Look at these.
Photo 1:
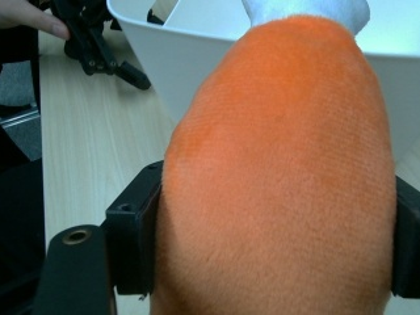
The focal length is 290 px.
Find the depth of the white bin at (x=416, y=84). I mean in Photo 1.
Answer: 15.4cm
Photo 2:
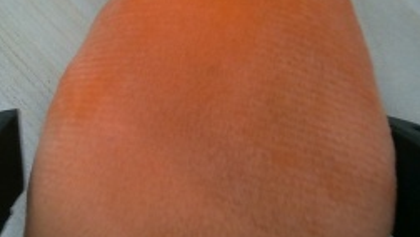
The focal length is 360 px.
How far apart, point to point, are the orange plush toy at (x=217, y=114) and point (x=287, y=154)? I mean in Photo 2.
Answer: 1.3cm
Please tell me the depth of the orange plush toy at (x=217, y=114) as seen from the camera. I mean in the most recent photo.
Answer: 6.3cm
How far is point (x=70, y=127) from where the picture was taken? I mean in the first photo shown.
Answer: 35.4cm
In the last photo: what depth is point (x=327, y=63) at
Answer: 7.0cm
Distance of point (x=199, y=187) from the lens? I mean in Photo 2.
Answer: 6.0cm
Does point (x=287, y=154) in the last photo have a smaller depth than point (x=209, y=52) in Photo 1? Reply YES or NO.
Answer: YES
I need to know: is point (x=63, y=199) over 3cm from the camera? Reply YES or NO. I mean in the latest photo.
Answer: YES
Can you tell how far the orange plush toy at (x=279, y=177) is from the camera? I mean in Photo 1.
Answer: 6.4cm
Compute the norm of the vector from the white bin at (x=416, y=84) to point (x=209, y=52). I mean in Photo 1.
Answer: 12.5cm
